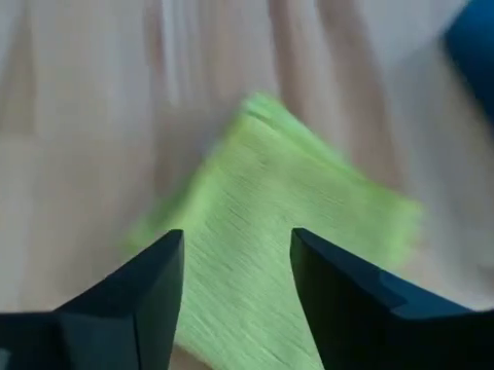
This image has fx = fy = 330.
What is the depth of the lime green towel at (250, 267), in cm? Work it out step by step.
Physical size: about 16.9 cm
Edge pixels: (188, 351), (336, 154)
Size in pixels = sqrt((336 - 188)^2 + (351 - 154)^2) = 246 px
Distance from the camera = focal length * physical size / size in pixels = 330 * 16.9 / 246 = 22.7 cm
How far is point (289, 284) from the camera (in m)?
0.218
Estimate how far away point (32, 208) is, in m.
0.216
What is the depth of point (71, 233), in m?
0.214
